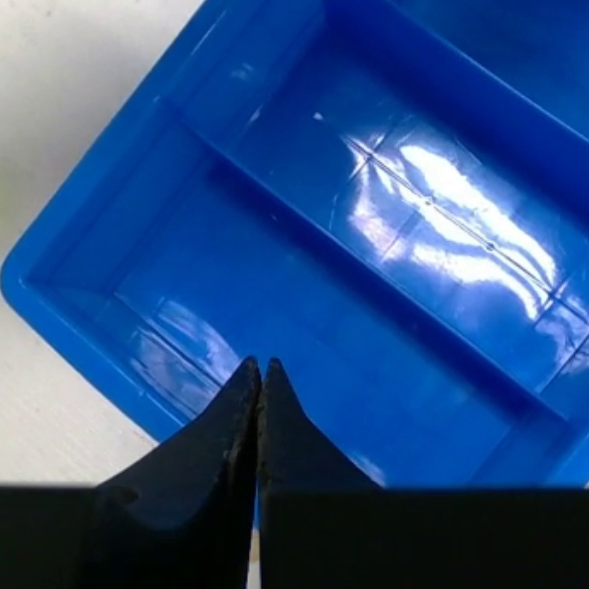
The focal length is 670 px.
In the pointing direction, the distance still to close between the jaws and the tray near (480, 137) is 160 millimetres.
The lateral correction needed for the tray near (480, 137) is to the right.
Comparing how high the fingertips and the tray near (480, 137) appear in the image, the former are lower.
